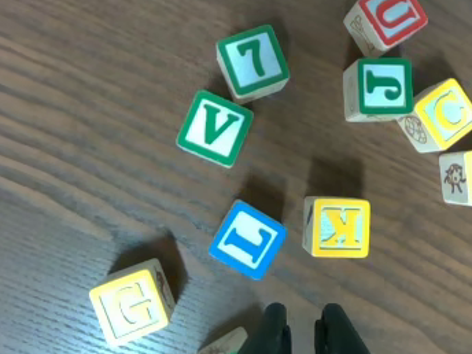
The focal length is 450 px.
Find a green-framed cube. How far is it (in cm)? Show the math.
Position in the image: (251, 61)
Edges: (242, 34), (265, 95)
Size in pixels = √((265 − 242)² + (95 − 34)²) = 65 px
True size ≈ 3.3 cm
Distance = focal length × true size ÷ size in pixels = 450 × 3.3 ÷ 65 = 22.8 cm
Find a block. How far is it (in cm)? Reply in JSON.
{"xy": [386, 18], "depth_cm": 23.6}
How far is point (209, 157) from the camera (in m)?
0.220
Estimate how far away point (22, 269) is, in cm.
23.3
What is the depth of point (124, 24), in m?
0.243
